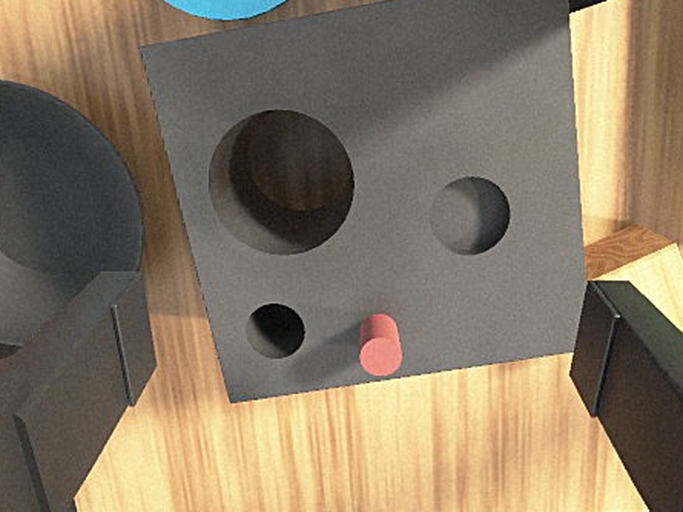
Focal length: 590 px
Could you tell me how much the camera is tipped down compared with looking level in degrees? 74
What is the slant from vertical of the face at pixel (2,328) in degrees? 27
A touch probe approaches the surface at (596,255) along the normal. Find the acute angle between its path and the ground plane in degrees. 0
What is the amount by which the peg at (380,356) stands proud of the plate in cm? 2
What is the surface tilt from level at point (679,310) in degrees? 0
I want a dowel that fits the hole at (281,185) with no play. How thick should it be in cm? 5
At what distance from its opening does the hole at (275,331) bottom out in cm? 3
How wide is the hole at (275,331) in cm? 2
